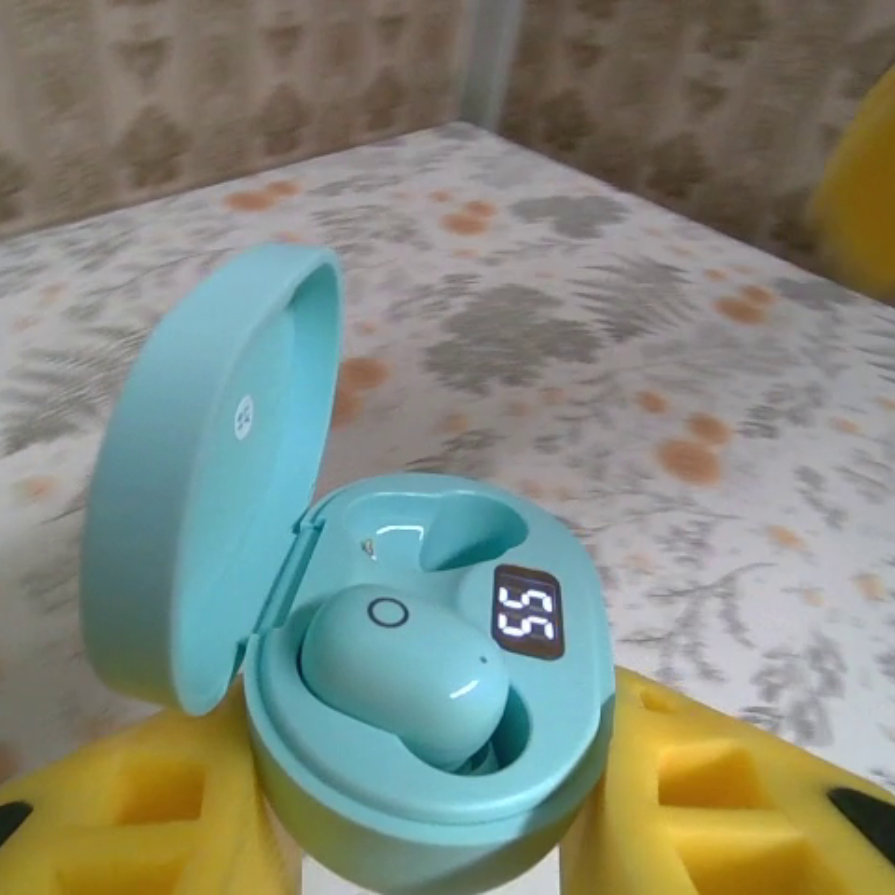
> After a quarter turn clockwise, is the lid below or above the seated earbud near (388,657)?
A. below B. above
B.
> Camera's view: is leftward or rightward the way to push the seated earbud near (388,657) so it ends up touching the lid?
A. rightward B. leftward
B.
